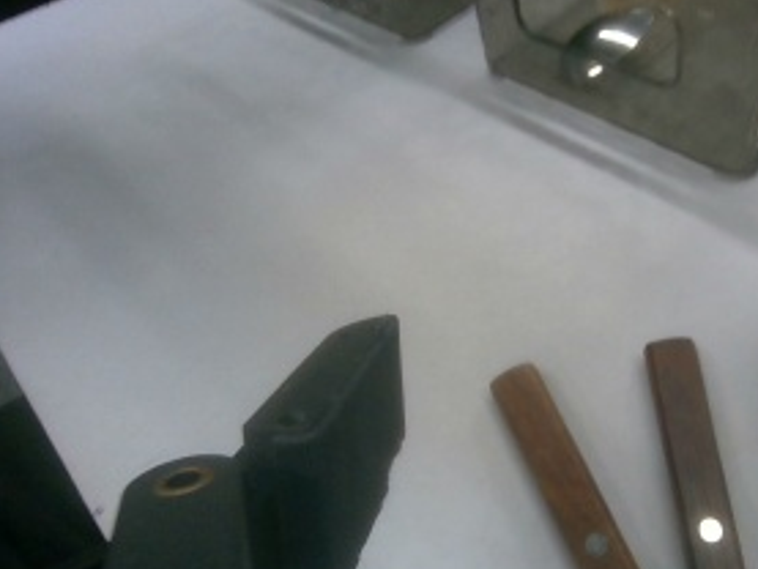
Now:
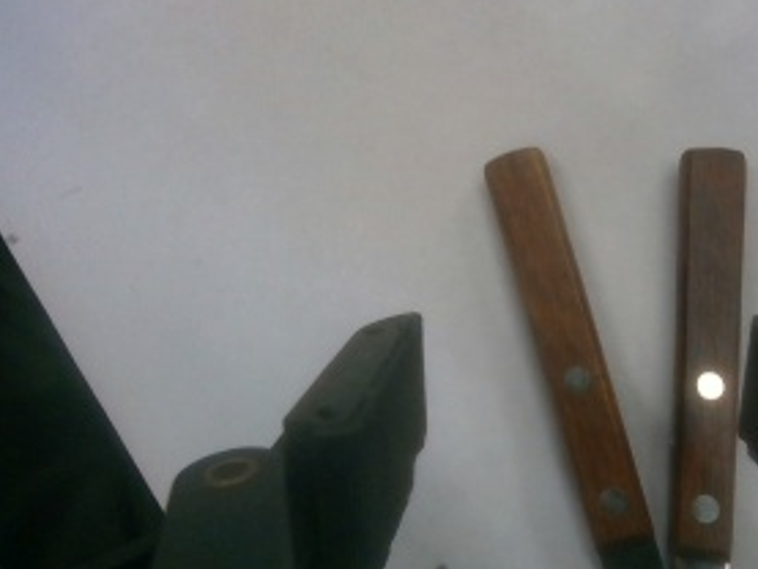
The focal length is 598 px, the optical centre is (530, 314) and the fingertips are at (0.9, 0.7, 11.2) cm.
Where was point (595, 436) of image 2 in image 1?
out of view
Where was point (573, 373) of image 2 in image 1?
[592, 540]
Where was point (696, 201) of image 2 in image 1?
[663, 381]
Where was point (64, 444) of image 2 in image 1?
out of view
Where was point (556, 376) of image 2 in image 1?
[578, 545]
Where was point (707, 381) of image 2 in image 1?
[707, 527]
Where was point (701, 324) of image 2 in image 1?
[691, 478]
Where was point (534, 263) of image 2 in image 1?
[542, 452]
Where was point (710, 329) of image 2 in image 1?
[699, 482]
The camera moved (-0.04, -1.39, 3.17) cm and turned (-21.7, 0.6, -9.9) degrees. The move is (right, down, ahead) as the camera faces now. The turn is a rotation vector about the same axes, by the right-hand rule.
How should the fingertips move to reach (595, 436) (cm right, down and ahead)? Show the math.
In image 1: out of view, so can't triangulate
Depth ≈ 13.2 cm
Right of the camera = (x − centre x) × depth / focal length = (595 − 530) × 13.2 / 598 = 1.4 cm
Down from the camera = (y − centre y) × depth / focal length = (436 − 314) × 13.2 / 598 = 2.7 cm
Offset = (right, down, depth) − fingertips = (1.4, 2.7, 13.2) − (0.9, 0.7, 11.2) = (0.5, 2.0, 2.0) cm
Between the fingers? no
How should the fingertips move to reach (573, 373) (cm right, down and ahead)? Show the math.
In image 1: (592, 540)
Lens distortion: small
With the camera's turn undone = (592, 540) rotated by (21.7, -0.6, 9.9) degrees = (563, 311)
Parallax in y = 311 − 373 = -62 px
Pixels from centre = 311 − 314 = -3 px
Depth = (focal length × move down − pixels from centre × move ahead) / parallax = (598 × (-1.39) − (-3) × 3.17) / (-62) = (-831.22 − (-9.51)) / (-62) = -821.71 / (-62) = 13.3 cm
Right of the camera = (x − centre x) × depth / focal length = (573 − 530) × 13.3 / 598 = 1.0 cm
Down from the camera = (y − centre y) × depth / focal length = (373 − 314) × 13.3 / 598 = 1.3 cm
Offset = (right, down, depth) − fingertips = (1.0, 1.3, 13.3) − (0.9, 0.7, 11.2) = (0.1, 0.6, 2.1) cm
Between the fingers? no
